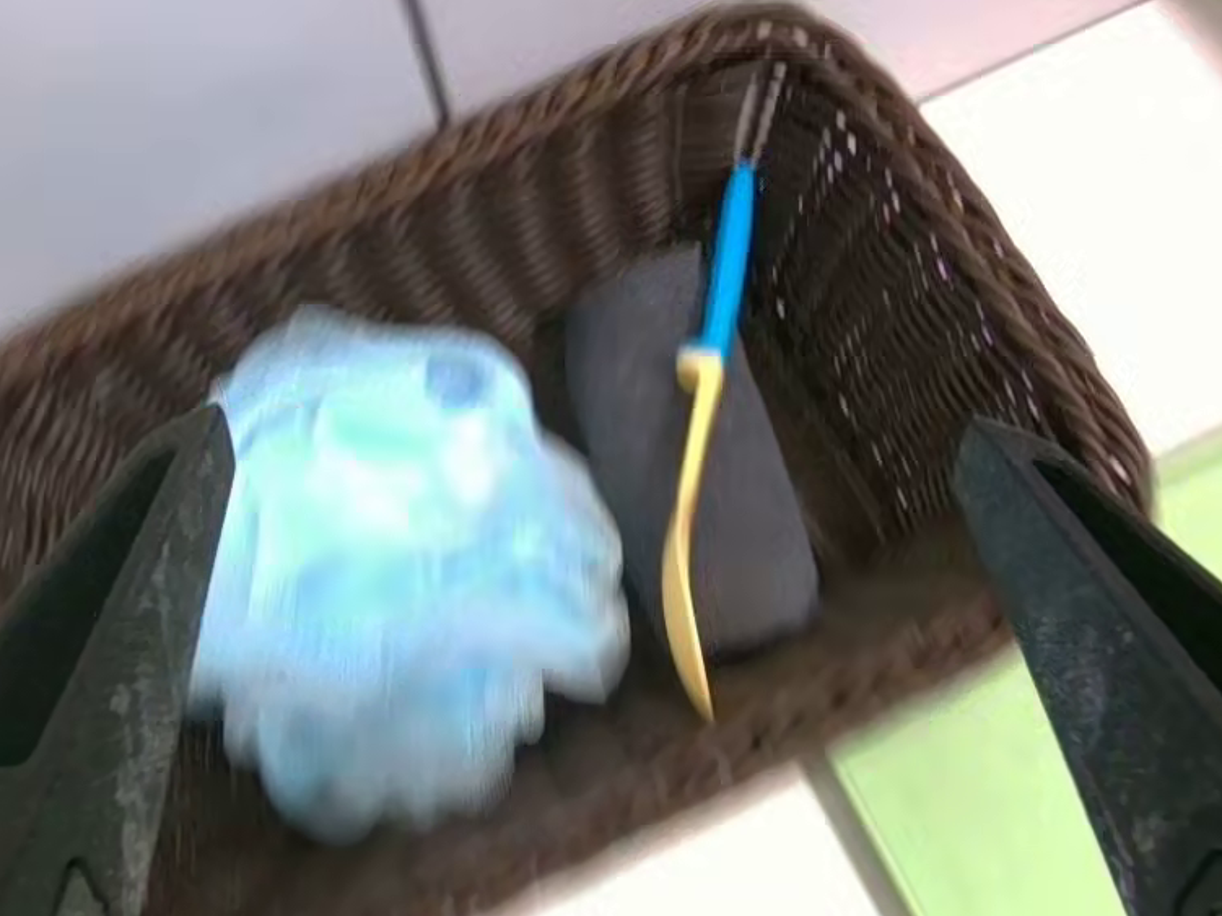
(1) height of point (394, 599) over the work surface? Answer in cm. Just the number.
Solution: 12.1
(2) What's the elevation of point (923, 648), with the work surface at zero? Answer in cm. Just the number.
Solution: 10.1
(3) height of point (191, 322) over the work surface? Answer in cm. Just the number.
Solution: 10.1
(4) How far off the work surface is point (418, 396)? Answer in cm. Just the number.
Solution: 12.5
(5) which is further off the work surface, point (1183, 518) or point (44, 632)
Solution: point (44, 632)
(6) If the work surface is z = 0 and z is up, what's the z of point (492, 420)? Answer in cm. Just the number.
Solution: 11.8
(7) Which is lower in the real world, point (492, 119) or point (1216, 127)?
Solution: point (1216, 127)
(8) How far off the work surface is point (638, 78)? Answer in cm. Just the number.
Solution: 11.6
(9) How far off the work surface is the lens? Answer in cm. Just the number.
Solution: 36.4
